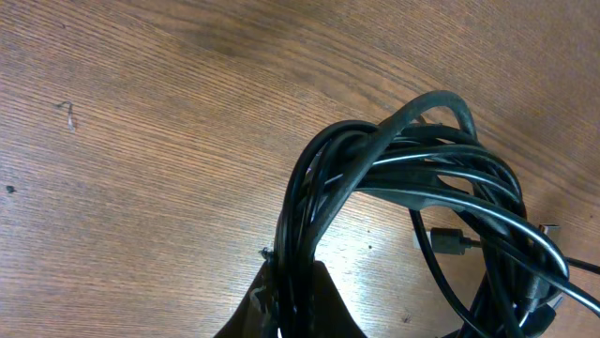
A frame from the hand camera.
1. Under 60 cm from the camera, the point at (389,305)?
Yes
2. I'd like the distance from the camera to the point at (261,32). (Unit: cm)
19.0 cm, roughly.
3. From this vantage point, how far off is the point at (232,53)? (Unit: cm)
Somewhere near 18.8 cm.
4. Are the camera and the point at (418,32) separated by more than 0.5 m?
No
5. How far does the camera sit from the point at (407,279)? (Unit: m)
Around 0.274 m.
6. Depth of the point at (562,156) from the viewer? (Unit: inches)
Estimated at 11.7 in.
